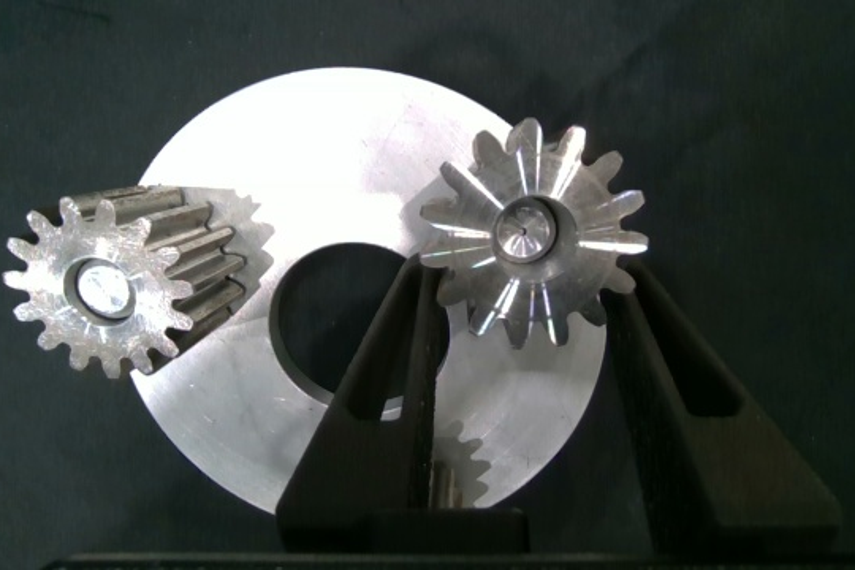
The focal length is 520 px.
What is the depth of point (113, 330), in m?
0.113
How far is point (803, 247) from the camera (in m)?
0.143
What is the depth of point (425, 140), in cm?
12.5
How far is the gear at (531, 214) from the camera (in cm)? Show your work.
True size ~ 3.7 cm
Edge pixels: (524, 121), (539, 320)
Size in the image = sqrt((539 - 524)**2 + (320 - 121)**2) = 200 px
Distance from the camera = focal length * true size / size in the image = 520 * 3.7 / 200 = 9.6 cm
